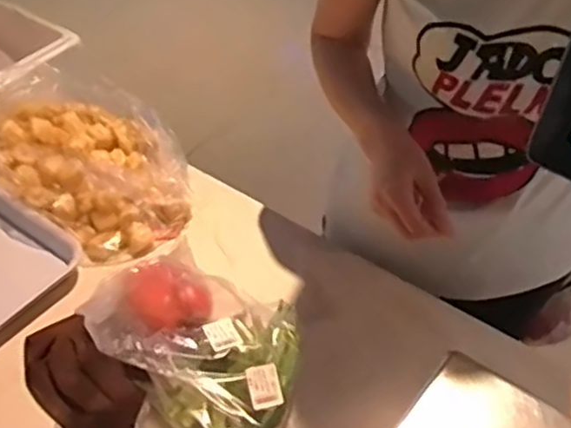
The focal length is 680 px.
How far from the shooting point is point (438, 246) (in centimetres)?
82.1

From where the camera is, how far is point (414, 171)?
26.63 inches

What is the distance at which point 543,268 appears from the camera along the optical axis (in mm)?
874

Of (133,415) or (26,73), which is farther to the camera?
(26,73)

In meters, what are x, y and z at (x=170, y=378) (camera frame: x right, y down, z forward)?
(-0.116, 0.166, 0.689)

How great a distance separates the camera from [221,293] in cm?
74.6

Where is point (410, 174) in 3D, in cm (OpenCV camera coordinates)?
(12.6, -3.9, 67.8)

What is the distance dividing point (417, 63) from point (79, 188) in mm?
443

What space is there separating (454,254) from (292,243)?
0.206 m

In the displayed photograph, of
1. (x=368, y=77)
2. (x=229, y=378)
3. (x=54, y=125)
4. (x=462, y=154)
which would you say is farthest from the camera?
(x=54, y=125)

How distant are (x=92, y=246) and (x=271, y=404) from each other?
1.071ft

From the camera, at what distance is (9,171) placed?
892 millimetres

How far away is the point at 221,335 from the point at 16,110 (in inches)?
18.97

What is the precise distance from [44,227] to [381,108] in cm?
44.2

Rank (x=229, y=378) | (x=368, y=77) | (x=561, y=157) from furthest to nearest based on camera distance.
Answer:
1. (x=368, y=77)
2. (x=229, y=378)
3. (x=561, y=157)

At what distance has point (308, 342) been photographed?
767 millimetres

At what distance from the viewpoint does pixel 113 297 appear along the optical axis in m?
0.652

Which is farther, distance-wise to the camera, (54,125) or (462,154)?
(54,125)

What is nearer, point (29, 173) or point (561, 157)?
point (561, 157)

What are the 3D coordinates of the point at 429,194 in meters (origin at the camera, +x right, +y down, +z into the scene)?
(0.146, -0.019, 0.679)

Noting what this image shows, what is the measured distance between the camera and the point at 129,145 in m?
0.942

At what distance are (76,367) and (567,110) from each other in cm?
55.6

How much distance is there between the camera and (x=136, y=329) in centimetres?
66.2
